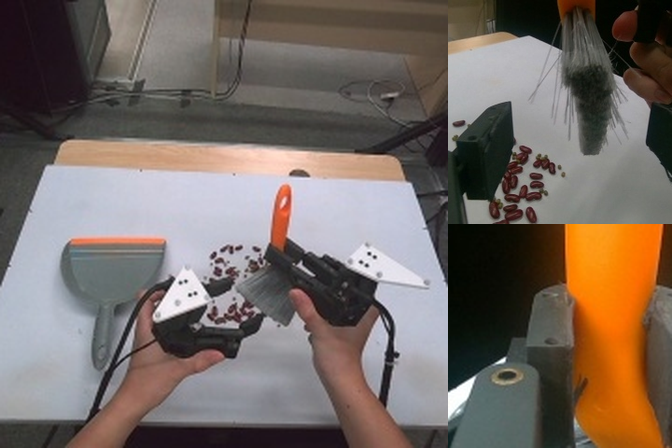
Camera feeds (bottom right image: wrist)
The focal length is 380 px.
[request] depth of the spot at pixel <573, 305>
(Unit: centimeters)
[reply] approx. 9.6 cm
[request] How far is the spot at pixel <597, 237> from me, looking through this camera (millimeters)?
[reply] approx. 85 mm
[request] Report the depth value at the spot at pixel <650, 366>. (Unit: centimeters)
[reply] approx. 9.4 cm
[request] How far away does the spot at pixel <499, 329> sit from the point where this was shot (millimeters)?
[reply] approx. 1286 mm
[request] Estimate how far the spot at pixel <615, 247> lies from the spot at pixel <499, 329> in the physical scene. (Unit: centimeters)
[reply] approx. 121.9 cm
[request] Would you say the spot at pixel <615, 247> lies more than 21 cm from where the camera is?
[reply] nope
